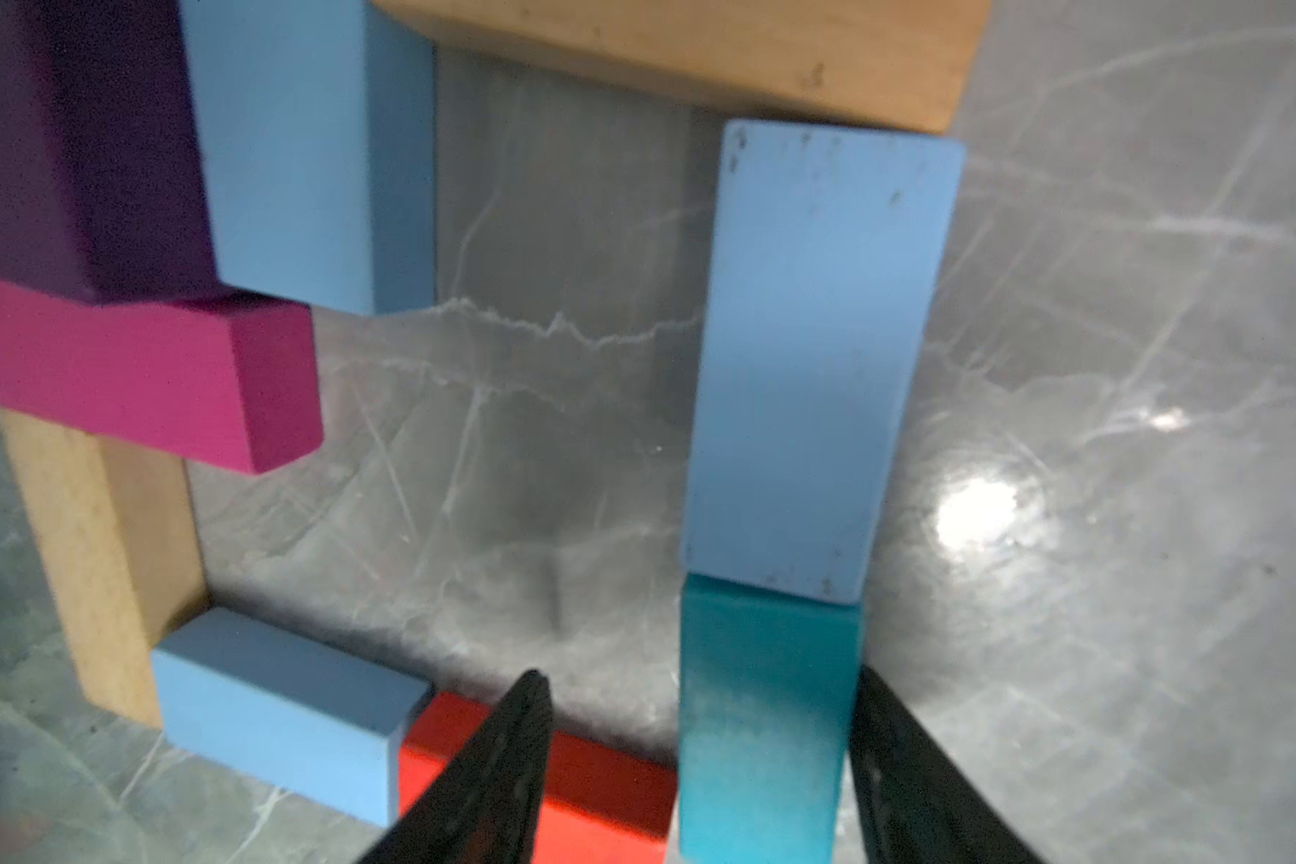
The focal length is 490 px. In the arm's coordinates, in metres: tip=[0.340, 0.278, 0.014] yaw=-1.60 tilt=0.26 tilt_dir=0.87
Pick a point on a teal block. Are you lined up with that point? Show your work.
Teal block: at (770, 649)
Going straight down, the gripper lands at: (674, 702)
Offset right in the image ≈ 0.017 m
Offset up in the image ≈ 0.022 m
Image right, in the arm's axes = (cos(yaw), sin(yaw)) = (cos(-1.60), sin(-1.60)) = (-0.029, -1.000)
Image up, in the arm's axes = (-sin(yaw), cos(yaw)) = (1.000, -0.029)
Move = offset right × image right + offset up × image up = 0.017 × (-0.029, -1.000) + 0.022 × (1.000, -0.029) = (0.022, -0.018) m
Target = tip + move = (0.340, 0.278) + (0.022, -0.018) = (0.362, 0.260) m
Length of the move = √(0.022² + (-0.018)²) = 0.028 m
Lined up (within 0.02 m)? 0.028 ≥ 0.02, so no
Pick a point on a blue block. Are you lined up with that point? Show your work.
Blue block: at (832, 208)
Going straight down, the gripper lands at: (674, 702)
Offset right in the image ≈ 0.021 m
Offset up in the image ≈ 0.083 m
Image right, in the arm's axes = (cos(yaw), sin(yaw)) = (cos(-1.60), sin(-1.60)) = (-0.029, -1.000)
Image up, in the arm's axes = (-sin(yaw), cos(yaw)) = (1.000, -0.029)
Move = offset right × image right + offset up × image up = 0.021 × (-0.029, -1.000) + 0.083 × (1.000, -0.029) = (0.082, -0.023) m
Target = tip + move = (0.340, 0.278) + (0.082, -0.023) = (0.422, 0.255) m
Length of the move = √(0.082² + (-0.023)²) = 0.085 m
Lined up (within 0.02 m)? 0.085 ≥ 0.02, so no
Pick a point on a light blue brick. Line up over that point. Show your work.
Light blue brick: at (314, 88)
Going straight down, the gripper lands at: (674, 702)
Offset right in the image ≈ -0.049 m
Offset up in the image ≈ 0.098 m
Image right, in the arm's axes = (cos(yaw), sin(yaw)) = (cos(-1.60), sin(-1.60)) = (-0.029, -1.000)
Image up, in the arm's axes = (-sin(yaw), cos(yaw)) = (1.000, -0.029)
Move = offset right × image right + offset up × image up = -0.049 × (-0.029, -1.000) + 0.098 × (1.000, -0.029) = (0.099, 0.046) m
Target = tip + move = (0.340, 0.278) + (0.099, 0.046) = (0.439, 0.324) m
Length of the move = √(0.099² + 0.046²) = 0.109 m
Lined up before the move (within 0.02 m)? 0.109 ≥ 0.02, so no
